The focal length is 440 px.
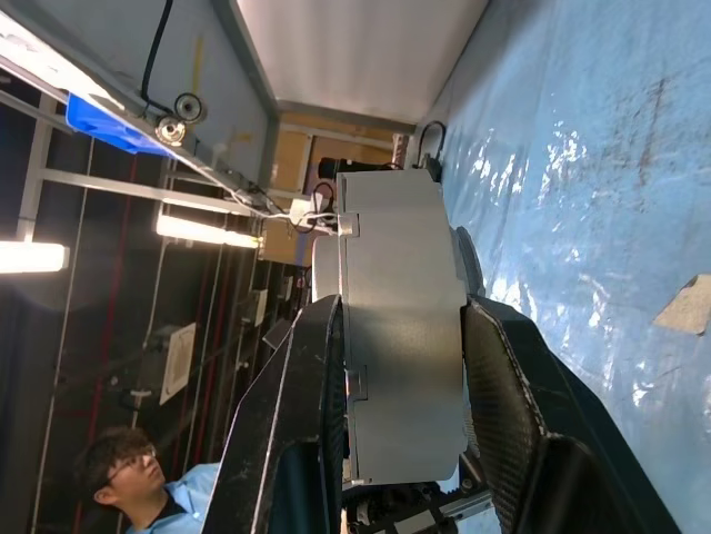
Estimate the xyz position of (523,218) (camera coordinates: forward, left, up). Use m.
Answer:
(0.376, -0.147, 0.044)

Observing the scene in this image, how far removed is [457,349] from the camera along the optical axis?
0.09 meters

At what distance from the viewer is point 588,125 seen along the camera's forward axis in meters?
0.30

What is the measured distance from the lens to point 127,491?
962mm

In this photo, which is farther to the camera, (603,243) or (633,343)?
(603,243)

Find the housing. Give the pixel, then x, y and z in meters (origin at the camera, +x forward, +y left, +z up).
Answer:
[400,335], at (0.093, -0.010, -0.014)

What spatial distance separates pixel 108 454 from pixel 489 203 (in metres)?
0.97

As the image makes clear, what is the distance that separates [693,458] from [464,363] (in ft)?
0.46

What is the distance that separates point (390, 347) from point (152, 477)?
43.29 inches

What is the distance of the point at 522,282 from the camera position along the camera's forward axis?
35.2cm

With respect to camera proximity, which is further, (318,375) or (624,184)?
(624,184)

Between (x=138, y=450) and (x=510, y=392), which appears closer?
(x=510, y=392)

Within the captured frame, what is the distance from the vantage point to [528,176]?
1.256ft

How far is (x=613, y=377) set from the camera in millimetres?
221

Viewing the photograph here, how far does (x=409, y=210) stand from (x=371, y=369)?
3.9 cm

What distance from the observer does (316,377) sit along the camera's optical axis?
2.72 inches

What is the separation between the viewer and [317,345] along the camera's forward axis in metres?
0.07

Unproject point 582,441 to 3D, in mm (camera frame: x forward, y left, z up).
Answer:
(59, -31, -23)
